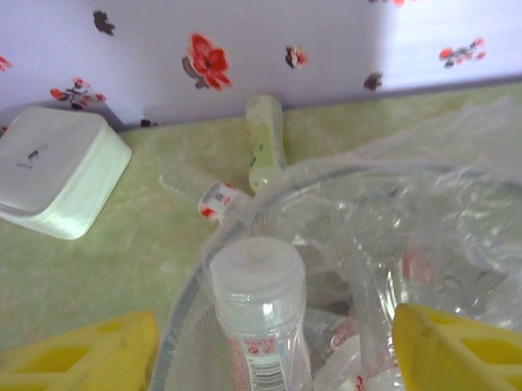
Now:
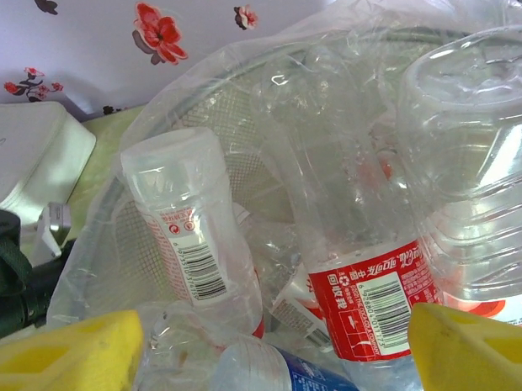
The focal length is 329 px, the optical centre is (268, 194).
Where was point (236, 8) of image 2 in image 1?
[288, 49]
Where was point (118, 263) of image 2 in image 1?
[190, 364]
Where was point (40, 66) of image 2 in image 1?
[88, 77]
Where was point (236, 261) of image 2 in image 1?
[299, 373]
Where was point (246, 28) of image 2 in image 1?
[294, 67]
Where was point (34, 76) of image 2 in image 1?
[80, 86]
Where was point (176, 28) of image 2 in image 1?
[226, 59]
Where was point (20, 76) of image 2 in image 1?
[67, 83]
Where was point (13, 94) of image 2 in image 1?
[57, 99]
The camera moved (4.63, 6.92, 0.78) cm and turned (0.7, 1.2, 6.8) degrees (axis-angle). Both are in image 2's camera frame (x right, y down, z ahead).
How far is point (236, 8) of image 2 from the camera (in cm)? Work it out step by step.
Match in image 1: (288, 49)
Lens distortion: small
Corrected for the turn = (288, 49) rotated by (-0.7, -1.2, -6.8) degrees = (264, 53)
Parallax in y = 53 - 8 = 45 px
Pixels from centre = 53 - 194 = -141 px
Depth = (focal length * move down - pixels from centre * move ahead) / parallax = (329 * 6.92 - (-141) * 0.78) / 45 = (2276.68 - (-109.98)) / 45 = 2386.66 / 45 = 53.0 cm
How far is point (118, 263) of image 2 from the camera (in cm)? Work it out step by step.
Match in image 1: (190, 364)
Lens distortion: small
Corrected for the turn = (190, 364) rotated by (-0.7, -1.2, -6.8) degrees = (203, 378)
Parallax in y = 378 - 263 = 115 px
Pixels from centre = 378 - 194 = 184 px
Depth = (focal length * move down - pixels from centre * move ahead) / parallax = (329 * 6.92 - 184 * 0.78) / 115 = (2276.68 - 143.52) / 115 = 2133.16 / 115 = 18.5 cm
